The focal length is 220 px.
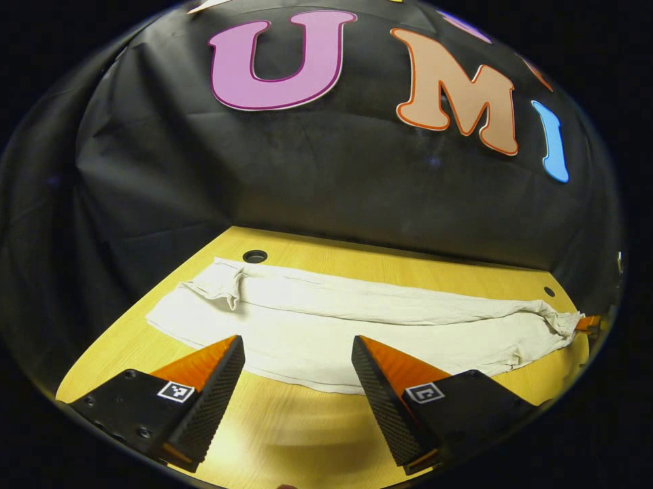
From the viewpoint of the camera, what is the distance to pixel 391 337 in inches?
10.57

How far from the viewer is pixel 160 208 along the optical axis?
1.487ft

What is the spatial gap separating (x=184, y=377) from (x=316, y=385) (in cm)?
17.3

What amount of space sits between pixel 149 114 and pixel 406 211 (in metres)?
0.675

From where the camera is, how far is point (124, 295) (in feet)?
1.525

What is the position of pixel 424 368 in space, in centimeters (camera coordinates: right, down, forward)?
(5.5, 7.4, 9.1)

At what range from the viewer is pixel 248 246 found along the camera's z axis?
19.46 inches

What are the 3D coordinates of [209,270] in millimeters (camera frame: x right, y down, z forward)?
(-233, 60, 387)

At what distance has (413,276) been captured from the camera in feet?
1.355

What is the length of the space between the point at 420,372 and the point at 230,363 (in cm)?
10.6

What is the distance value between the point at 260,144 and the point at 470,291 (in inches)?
21.46

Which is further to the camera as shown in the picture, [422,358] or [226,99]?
[226,99]

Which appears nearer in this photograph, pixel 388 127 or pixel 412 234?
pixel 388 127

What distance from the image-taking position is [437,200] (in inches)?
15.56

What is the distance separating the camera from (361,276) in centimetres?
41.3

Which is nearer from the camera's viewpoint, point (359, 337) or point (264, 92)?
point (359, 337)

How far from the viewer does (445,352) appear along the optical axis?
0.778 ft

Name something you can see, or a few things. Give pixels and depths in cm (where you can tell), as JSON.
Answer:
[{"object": "black cloth wall", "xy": [343, 170], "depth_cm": 39.3}, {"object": "wooden table", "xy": [289, 435]}]
